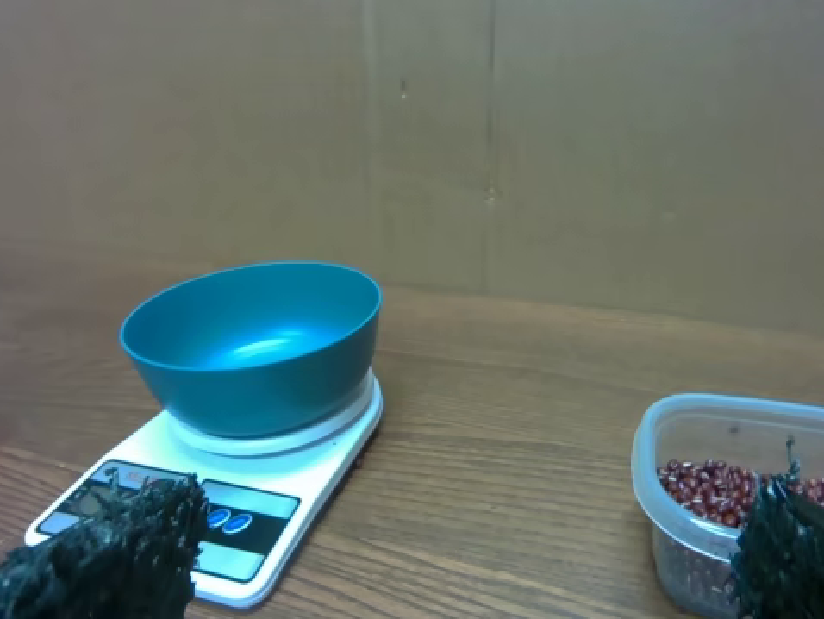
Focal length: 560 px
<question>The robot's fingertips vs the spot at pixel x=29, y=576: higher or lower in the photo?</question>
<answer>Higher</answer>
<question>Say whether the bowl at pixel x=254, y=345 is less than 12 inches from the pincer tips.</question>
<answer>No</answer>
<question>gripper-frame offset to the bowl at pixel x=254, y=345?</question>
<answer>7.2 inches left, 5.6 inches down, 12.6 inches forward</answer>
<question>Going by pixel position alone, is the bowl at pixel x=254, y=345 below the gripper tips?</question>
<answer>No</answer>
